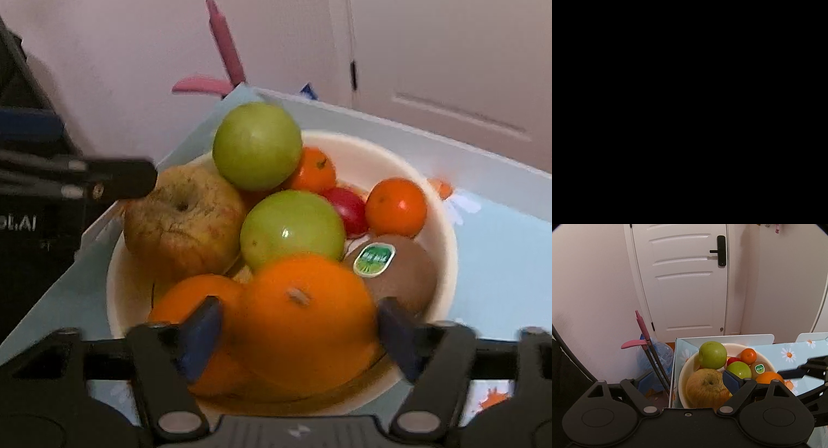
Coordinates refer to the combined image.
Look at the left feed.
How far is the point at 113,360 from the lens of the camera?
0.284 ft

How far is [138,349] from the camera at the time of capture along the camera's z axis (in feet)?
0.275

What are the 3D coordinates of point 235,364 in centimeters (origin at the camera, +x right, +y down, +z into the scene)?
(-1.8, 6.1, 16.9)

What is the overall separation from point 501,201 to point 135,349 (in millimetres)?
248

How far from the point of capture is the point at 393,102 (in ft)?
4.257

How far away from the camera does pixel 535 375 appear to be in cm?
6.3

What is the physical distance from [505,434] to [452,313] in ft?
0.578

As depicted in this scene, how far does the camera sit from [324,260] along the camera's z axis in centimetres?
13.4

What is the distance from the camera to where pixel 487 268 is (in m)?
0.224

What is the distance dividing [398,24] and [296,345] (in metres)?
1.188

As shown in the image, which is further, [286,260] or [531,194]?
[531,194]

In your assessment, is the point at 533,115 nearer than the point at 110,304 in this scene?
No

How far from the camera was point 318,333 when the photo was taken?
0.395 ft

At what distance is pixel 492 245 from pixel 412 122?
1.185m

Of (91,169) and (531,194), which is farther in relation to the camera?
(531,194)

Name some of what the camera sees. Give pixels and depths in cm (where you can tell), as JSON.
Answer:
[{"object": "wrinkled yellowish apple", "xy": [184, 225], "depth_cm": 20.6}, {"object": "cream bowl", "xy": [442, 222], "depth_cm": 21.2}, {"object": "large orange", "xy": [311, 317], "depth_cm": 12.1}, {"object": "small red fruit", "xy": [347, 210]}, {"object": "stickered kiwi", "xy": [393, 274], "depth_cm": 18.7}]

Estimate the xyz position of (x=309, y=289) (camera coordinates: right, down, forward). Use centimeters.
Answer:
(1.1, 2.0, 12.5)

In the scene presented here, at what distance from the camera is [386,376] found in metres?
0.163
